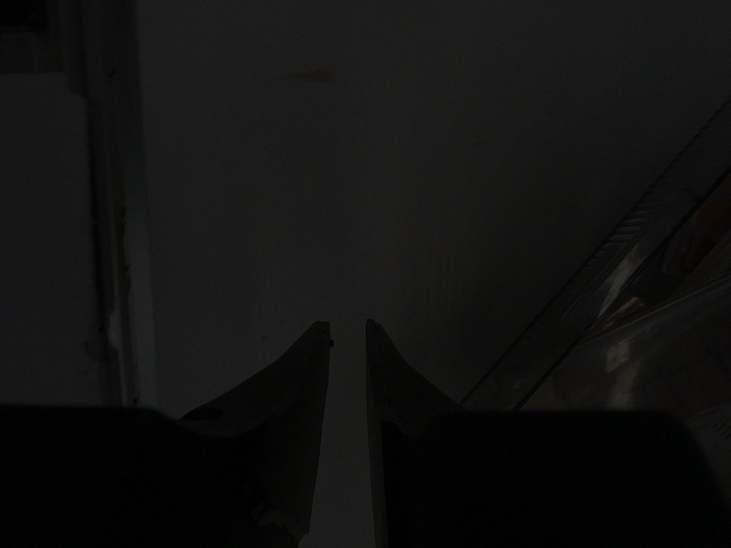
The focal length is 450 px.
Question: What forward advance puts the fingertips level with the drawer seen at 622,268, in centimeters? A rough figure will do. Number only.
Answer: 3

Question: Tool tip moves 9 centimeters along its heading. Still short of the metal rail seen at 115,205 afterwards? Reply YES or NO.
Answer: YES

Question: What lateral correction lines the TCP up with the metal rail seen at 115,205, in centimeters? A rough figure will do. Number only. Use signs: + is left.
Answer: +16

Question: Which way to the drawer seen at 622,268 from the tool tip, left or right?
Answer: right

